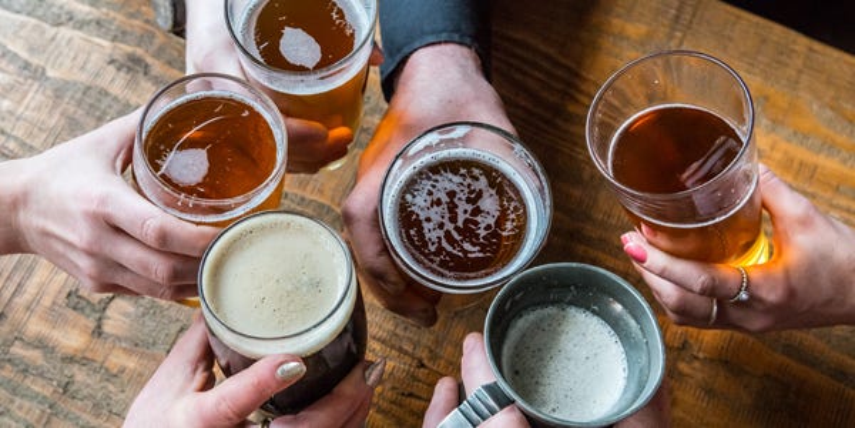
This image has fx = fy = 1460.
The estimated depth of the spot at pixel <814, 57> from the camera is 92.5 cm.
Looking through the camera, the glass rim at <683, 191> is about 75.8 cm away.
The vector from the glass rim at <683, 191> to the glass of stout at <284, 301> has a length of 21.4 cm.
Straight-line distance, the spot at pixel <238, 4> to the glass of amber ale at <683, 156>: 26.7 cm.
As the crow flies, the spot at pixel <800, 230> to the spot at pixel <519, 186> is 15.7 cm.
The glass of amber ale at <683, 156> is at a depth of 79.7 cm.
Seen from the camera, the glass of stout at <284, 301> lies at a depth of 75.2 cm.
